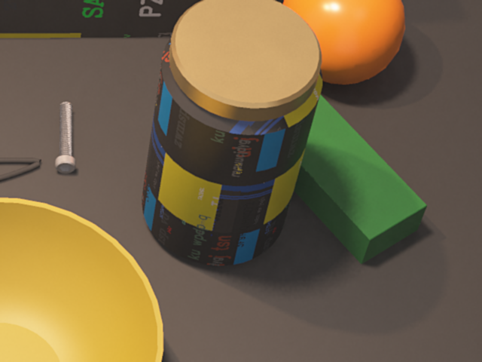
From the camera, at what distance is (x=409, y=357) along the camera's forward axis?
0.899m

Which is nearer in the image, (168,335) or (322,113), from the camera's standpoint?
(168,335)

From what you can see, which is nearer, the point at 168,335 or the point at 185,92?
the point at 185,92

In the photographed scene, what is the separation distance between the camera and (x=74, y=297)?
87.0cm

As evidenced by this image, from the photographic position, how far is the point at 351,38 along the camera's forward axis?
0.964 metres

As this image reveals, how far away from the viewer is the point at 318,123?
0.961 meters

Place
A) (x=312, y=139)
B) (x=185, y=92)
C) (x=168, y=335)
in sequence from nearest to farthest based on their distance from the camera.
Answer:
1. (x=185, y=92)
2. (x=168, y=335)
3. (x=312, y=139)

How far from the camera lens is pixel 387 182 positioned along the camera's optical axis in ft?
3.086

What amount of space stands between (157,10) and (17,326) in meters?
0.244

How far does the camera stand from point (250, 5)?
2.759 feet

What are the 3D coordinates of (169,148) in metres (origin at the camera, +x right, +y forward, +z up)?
(-0.040, 0.850, 0.018)

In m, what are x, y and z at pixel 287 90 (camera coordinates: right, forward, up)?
(0.024, 0.808, 0.048)

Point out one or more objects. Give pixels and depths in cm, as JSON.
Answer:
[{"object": "jar", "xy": [230, 128], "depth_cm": 81.1}]

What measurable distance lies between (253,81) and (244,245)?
5.08 inches

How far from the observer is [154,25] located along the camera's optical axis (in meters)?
1.011

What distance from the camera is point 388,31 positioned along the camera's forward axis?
97.3 centimetres

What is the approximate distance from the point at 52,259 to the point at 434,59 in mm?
322

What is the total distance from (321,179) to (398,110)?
0.348 ft
